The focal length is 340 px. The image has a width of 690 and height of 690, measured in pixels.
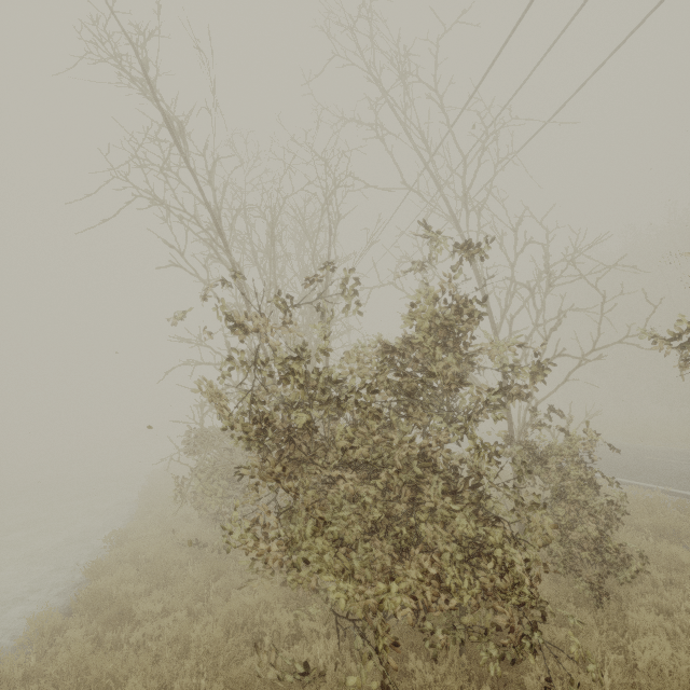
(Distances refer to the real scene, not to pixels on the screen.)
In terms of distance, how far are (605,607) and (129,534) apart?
42.8 ft

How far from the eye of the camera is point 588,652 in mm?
3623

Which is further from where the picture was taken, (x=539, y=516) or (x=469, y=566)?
(x=469, y=566)

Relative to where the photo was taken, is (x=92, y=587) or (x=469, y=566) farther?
(x=92, y=587)

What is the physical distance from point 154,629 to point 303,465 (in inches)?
194

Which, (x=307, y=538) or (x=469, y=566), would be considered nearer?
(x=307, y=538)

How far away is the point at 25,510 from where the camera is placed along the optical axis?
712 inches

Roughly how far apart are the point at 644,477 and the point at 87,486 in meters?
30.1

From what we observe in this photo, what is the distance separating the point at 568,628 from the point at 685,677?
6.24 feet

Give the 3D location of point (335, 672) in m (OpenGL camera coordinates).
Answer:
(-0.13, -4.52, -4.76)

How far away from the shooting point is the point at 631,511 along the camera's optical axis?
894 cm

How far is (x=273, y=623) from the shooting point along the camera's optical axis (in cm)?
599

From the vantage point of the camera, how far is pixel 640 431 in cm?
2248

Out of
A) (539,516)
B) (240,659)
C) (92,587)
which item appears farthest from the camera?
(92,587)

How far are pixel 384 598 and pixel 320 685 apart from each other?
2.22 metres

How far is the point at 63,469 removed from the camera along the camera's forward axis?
33.2 metres

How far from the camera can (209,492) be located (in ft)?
28.5

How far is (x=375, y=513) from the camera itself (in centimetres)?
413

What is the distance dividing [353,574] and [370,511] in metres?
0.69

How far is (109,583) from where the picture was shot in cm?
731

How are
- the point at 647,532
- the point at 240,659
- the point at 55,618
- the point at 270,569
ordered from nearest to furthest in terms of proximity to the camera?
1. the point at 270,569
2. the point at 240,659
3. the point at 55,618
4. the point at 647,532

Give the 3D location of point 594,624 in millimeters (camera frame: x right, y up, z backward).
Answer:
(3600, -4036, -4977)
